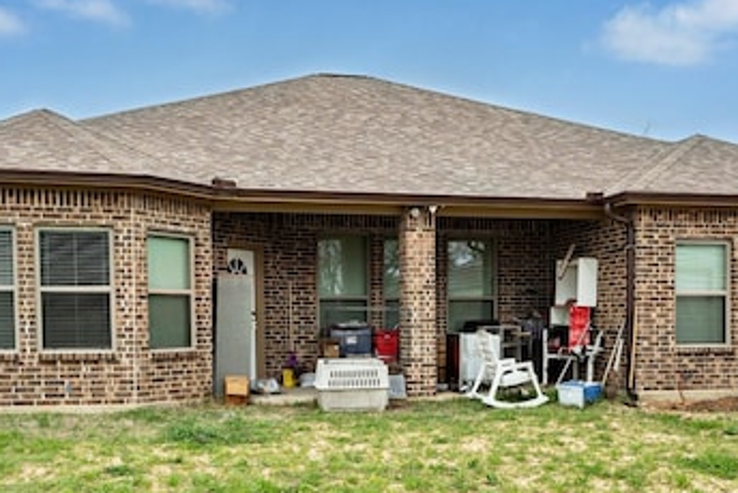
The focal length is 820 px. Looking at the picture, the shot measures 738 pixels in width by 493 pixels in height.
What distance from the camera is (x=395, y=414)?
33.0 feet

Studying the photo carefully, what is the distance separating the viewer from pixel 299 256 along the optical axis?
12.5 meters

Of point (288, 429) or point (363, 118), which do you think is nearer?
point (288, 429)

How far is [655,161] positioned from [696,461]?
6900mm

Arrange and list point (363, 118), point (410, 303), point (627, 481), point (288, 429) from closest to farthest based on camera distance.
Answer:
point (627, 481) < point (288, 429) < point (410, 303) < point (363, 118)

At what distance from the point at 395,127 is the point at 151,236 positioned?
569 centimetres

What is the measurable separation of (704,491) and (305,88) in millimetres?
11794

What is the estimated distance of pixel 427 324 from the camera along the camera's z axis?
11416mm

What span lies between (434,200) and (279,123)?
13.6ft

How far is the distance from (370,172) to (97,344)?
14.7 ft

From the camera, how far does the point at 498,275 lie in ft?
43.1

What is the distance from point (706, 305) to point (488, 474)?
596 cm

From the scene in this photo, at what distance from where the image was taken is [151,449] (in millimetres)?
7578

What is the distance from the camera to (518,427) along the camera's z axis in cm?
906

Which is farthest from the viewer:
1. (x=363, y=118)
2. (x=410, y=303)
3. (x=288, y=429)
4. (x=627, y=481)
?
(x=363, y=118)

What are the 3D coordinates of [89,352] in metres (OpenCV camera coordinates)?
(-3.35, 1.27, 9.74)

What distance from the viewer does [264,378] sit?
40.0ft

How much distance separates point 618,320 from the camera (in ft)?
37.0

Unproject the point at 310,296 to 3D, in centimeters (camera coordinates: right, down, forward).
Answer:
(-90, 77, 1247)

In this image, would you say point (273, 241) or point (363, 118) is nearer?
point (273, 241)

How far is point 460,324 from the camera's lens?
1302cm

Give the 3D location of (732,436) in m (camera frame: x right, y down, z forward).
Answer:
(3.86, 2.02, 8.64)

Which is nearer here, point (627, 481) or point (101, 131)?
point (627, 481)
